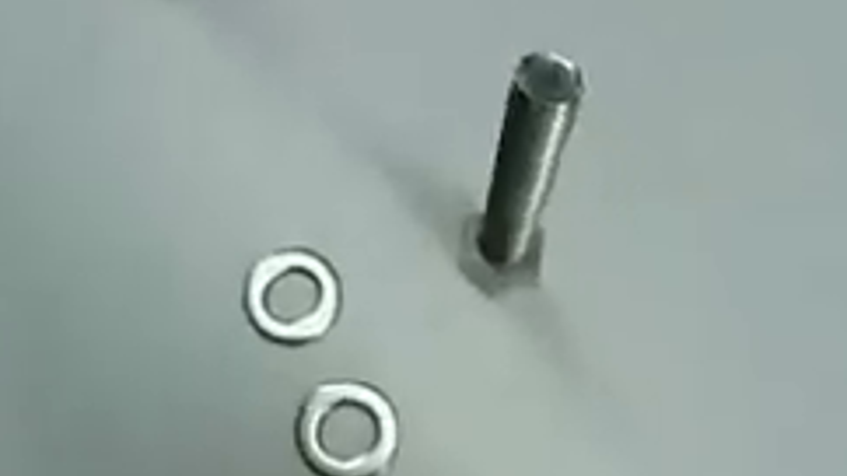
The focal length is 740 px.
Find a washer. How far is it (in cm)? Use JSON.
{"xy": [341, 397], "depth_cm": 14.1}
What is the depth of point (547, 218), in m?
0.15
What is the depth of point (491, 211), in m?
0.13
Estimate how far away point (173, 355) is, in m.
0.14
